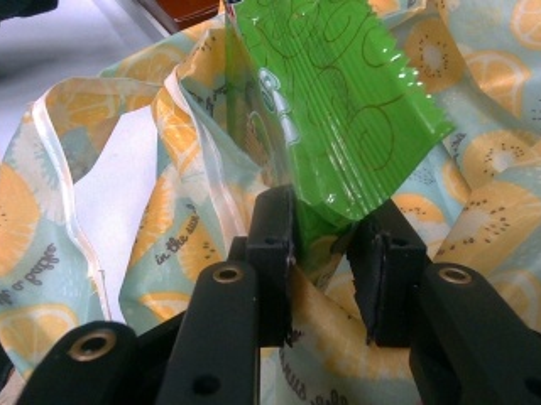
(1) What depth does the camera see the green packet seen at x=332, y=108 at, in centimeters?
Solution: About 8.6 cm.
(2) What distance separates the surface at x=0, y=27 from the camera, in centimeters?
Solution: Approximately 43.9 cm.
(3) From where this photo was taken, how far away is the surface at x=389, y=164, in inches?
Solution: Close to 3.0 in.
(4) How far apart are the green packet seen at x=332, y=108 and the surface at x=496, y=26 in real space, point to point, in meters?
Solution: Just about 0.154 m.
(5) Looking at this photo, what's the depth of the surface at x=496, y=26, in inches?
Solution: I'd estimate 7.1 in.
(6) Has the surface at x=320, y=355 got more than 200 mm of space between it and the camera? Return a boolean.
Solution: False
